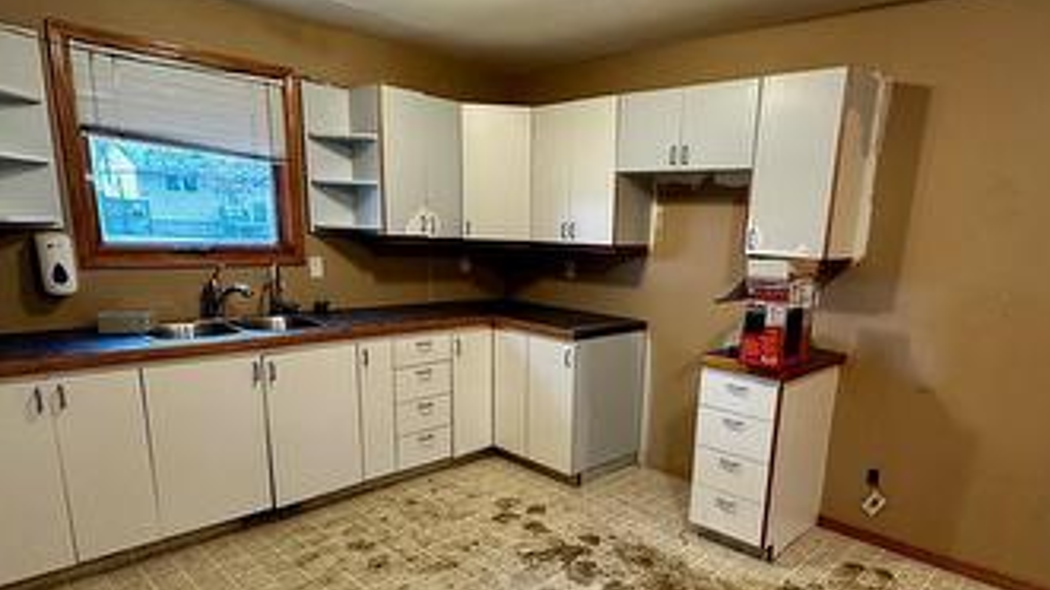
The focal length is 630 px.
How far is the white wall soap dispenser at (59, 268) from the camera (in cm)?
262.1
